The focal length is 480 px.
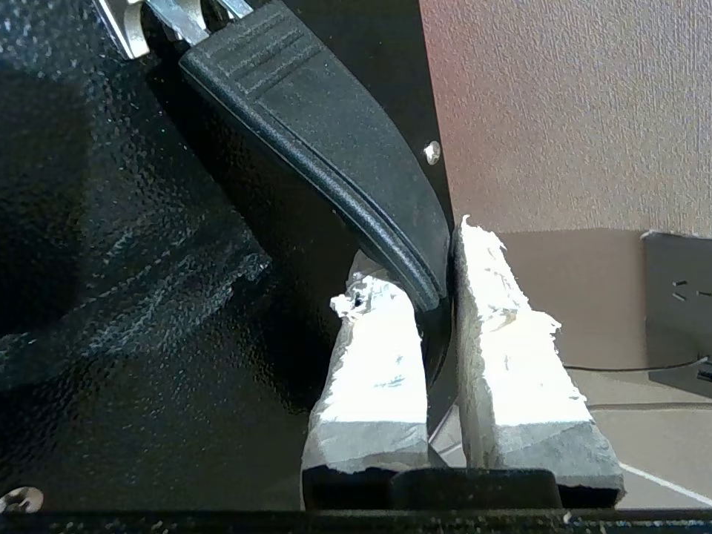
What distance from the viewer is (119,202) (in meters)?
0.11

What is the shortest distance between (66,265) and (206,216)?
0.03 meters

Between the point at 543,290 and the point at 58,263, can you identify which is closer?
the point at 58,263

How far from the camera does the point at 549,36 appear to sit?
266mm

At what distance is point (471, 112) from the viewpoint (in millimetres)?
337

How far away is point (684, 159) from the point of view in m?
0.26

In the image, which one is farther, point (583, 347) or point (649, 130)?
point (583, 347)

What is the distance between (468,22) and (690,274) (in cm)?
22.2

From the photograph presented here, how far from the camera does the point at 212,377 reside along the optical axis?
128 millimetres

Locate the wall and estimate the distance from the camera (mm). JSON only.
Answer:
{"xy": [619, 112], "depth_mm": 270}

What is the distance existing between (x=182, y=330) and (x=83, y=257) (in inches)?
1.11

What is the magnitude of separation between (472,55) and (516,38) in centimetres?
3.3

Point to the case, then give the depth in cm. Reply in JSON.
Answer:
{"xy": [61, 259], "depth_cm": 10.2}

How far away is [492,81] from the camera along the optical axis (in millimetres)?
309

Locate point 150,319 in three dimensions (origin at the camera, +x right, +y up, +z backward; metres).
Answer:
(-0.048, -0.012, -0.115)

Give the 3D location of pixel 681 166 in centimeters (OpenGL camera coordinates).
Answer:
(19.2, 5.9, -26.7)

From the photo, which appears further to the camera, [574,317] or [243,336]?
[574,317]

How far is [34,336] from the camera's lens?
101 mm

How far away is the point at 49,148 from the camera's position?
0.331 ft
